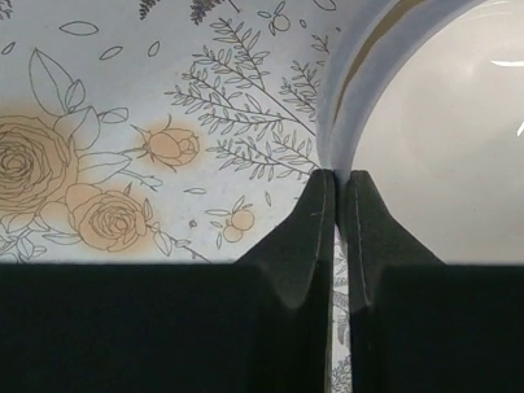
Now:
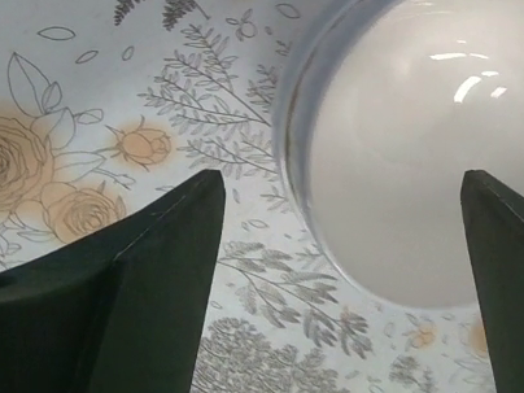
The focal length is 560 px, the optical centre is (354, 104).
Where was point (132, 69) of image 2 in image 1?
[159, 66]
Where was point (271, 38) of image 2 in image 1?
[306, 32]
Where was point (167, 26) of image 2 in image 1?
[196, 20]
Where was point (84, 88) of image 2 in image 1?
[109, 86]
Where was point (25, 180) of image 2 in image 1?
[49, 182]
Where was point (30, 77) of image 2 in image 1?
[52, 74]
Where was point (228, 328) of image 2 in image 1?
hidden
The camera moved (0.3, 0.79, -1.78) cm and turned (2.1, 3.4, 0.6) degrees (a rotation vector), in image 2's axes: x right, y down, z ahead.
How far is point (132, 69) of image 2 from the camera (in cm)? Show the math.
Same point in image 1: (159, 66)
Lens distortion: small
Without the rotation = (159, 66) rotated by (-2.1, -3.4, -0.6) degrees = (121, 88)
Disparity in y = 88 - 69 = 19 px
Pixels from centre = 88 - 104 = -16 px
Depth = (focal length × move down - pixels from centre × move ahead) / disparity = (560 × 0.79 - (-16) × (-1.78)) / 19 = (442.4 - 28.48) / 19 = 413.92 / 19 = 21.8 cm
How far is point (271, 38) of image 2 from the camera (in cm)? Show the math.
Same point in image 1: (306, 32)
Lens distortion: small
Without the rotation = (306, 32) rotated by (-2.1, -3.4, -0.6) degrees = (272, 53)
Disparity in y = 53 - 38 = 15 px
Pixels from centre = 53 - 104 = -51 px
Depth = (focal length × move down - pixels from centre × move ahead) / disparity = (560 × 0.79 - (-51) × (-1.78)) / 15 = (442.4 - 90.78) / 15 = 351.62 / 15 = 23.4 cm
